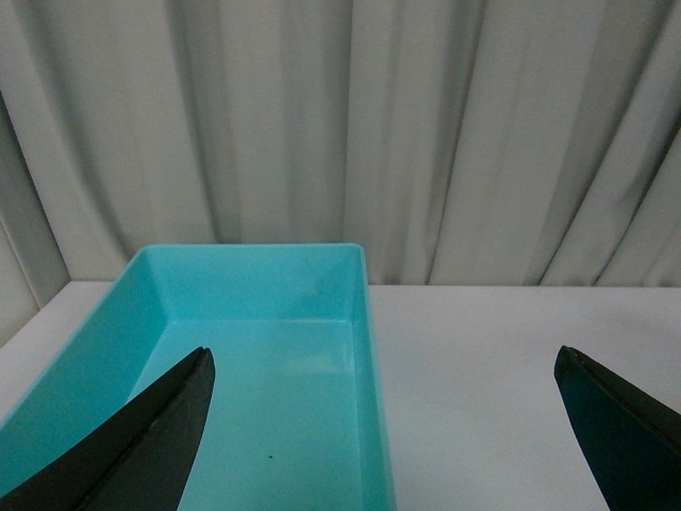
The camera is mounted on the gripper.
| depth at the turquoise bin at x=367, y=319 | 0.357m |
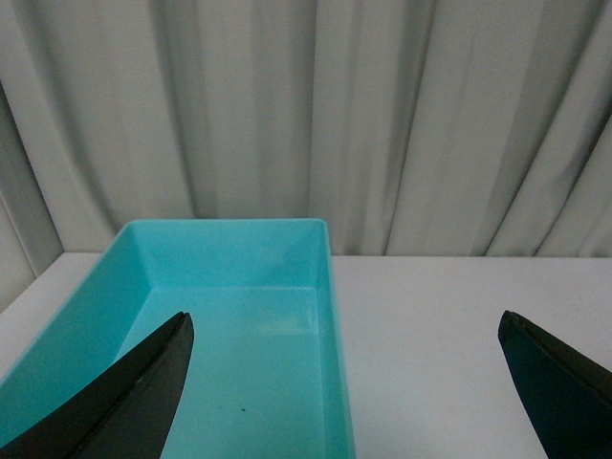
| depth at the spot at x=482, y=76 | 0.417m |
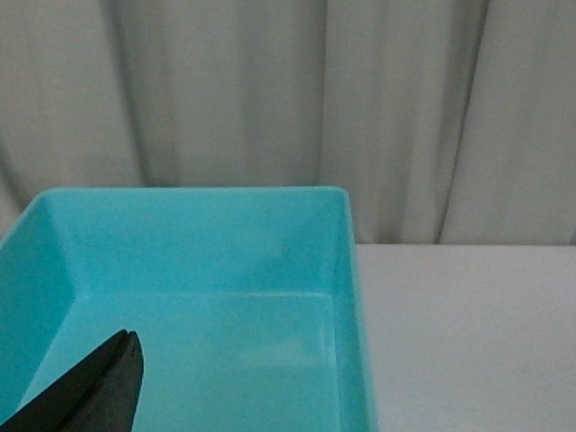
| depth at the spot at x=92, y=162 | 0.528m |
